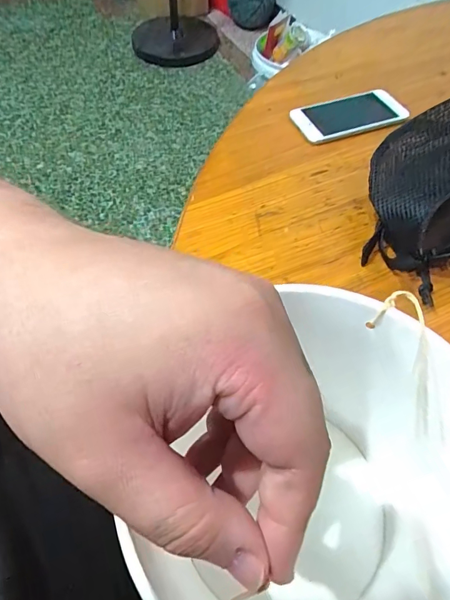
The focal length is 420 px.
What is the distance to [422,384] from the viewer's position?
21.7cm

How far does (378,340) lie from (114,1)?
274.7 centimetres

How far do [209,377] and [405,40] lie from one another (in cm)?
66.4

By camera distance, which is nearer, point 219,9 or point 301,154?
point 301,154

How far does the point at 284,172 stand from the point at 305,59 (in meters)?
0.223

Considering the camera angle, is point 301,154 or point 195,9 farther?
point 195,9

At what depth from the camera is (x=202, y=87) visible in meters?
1.796

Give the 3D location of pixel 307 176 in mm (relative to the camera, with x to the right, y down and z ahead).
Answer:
(88, -132, 448)

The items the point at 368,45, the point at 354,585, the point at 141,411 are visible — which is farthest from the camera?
the point at 368,45

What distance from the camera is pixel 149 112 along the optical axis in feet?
5.697

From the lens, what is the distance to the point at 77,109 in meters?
1.781

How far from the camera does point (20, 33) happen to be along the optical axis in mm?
2084

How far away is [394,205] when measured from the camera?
0.369 meters

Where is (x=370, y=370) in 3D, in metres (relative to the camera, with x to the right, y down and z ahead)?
(0.082, 0.040, 0.237)

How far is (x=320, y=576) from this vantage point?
24.8 centimetres

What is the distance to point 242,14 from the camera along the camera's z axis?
1.975 meters

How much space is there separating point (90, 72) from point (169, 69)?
369 mm

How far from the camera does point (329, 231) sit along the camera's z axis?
40.7 cm

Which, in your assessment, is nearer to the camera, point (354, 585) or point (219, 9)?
point (354, 585)

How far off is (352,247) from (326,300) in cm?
20.6

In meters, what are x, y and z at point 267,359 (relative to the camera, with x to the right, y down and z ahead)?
(0.011, 0.016, 0.112)

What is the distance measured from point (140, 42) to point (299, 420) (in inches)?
88.47

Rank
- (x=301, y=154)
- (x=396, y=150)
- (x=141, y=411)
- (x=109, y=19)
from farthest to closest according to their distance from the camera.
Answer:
1. (x=109, y=19)
2. (x=301, y=154)
3. (x=396, y=150)
4. (x=141, y=411)
